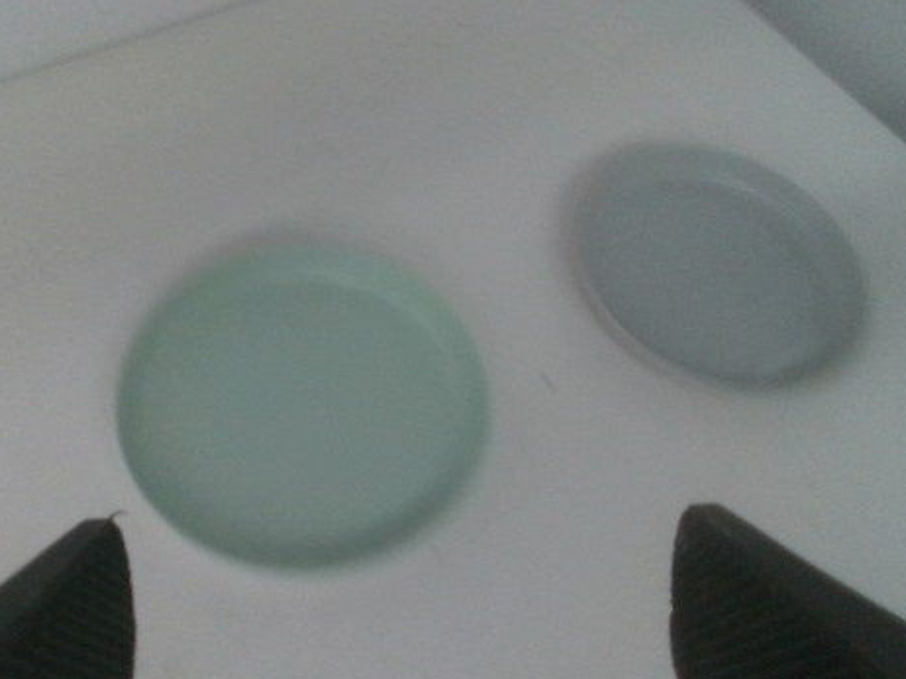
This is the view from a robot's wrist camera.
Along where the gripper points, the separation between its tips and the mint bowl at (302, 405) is 33.7 centimeters.
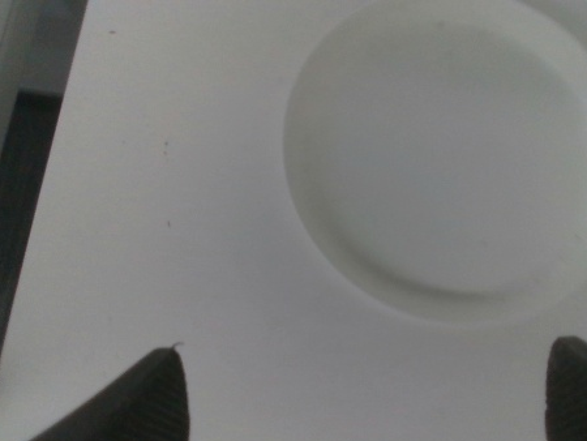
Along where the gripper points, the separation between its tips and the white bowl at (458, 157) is 22.5 centimeters.
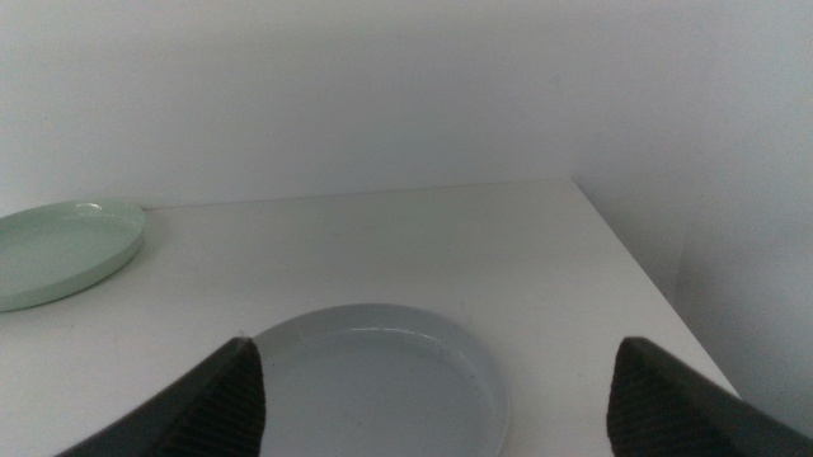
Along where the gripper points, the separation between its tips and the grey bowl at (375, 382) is 21.2 centimeters.
